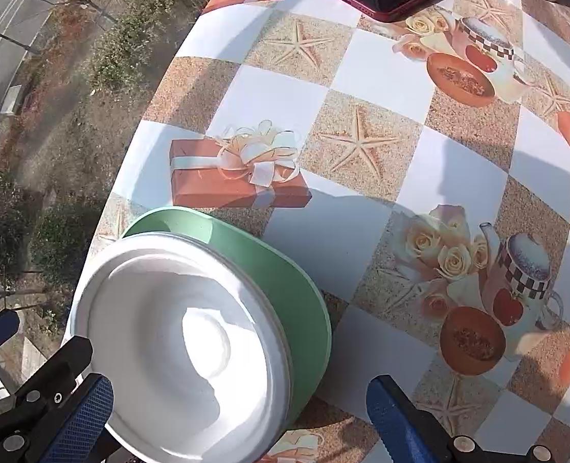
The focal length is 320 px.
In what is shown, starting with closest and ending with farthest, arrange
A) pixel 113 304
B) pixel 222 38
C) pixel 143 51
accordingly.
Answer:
pixel 113 304 < pixel 222 38 < pixel 143 51

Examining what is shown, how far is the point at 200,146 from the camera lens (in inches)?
8.41

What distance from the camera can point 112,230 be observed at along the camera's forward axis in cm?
22.1

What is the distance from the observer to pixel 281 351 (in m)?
0.12

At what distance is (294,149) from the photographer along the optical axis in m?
0.20

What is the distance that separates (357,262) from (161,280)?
0.12 metres

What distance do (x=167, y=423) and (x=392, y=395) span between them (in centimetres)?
14.2

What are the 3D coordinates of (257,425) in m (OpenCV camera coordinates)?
(-0.011, 0.091, 0.128)

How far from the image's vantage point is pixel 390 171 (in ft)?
0.63

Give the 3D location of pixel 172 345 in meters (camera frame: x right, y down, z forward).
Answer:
(-0.071, 0.071, 0.180)

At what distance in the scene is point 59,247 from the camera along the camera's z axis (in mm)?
1016

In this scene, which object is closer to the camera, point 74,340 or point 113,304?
point 74,340

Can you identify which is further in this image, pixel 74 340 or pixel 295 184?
pixel 295 184

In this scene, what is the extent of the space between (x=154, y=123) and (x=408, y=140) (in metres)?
0.18

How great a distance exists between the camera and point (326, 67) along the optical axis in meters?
0.20

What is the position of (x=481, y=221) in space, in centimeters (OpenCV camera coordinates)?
(12.9, -1.2, 17.8)

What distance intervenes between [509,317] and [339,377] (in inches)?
4.95

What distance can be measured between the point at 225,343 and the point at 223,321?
1.3 cm

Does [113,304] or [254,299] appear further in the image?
[113,304]

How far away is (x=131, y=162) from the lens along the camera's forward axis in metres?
0.22

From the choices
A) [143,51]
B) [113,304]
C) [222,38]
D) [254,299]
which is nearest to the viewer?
[254,299]

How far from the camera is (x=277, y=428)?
4.69 inches

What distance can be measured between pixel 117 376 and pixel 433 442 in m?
0.18
